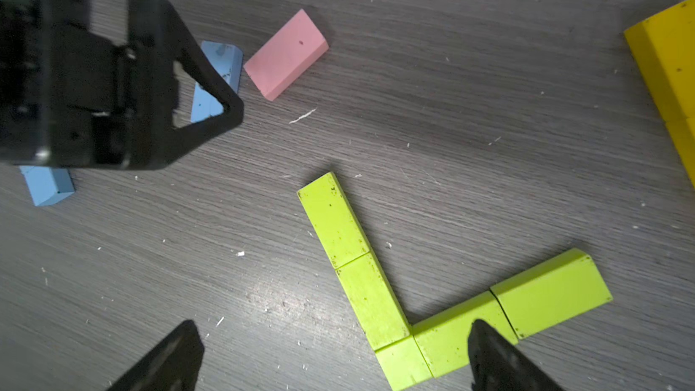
* **hand lateral shift for the light blue block @ column 50, row 186:** left: 10.3in
* **offset to the pink block @ column 292, row 50, gripper frame:** left: 1.5in, up: 2.7in and forward: 6.4in
* **the light blue block @ column 50, row 186 ahead of fingertips along the tool axis:** 6.2in
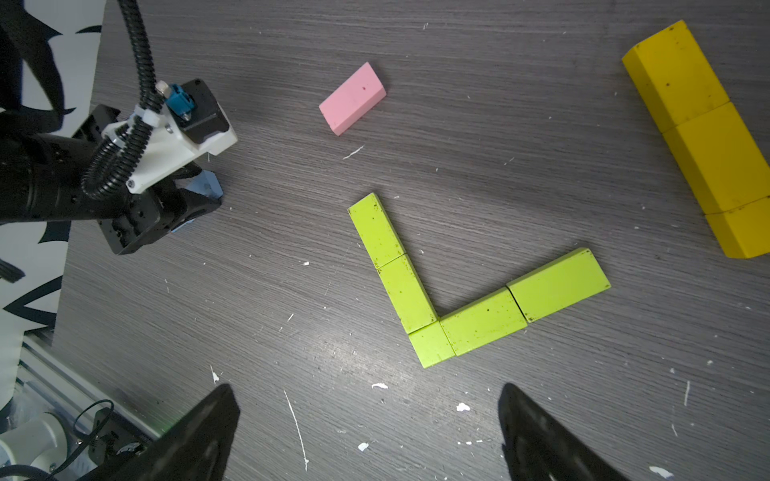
* **hand lateral shift for the pink block:** left: 0.6in
* **the pink block ahead of fingertips along the tool axis:** 8.6in
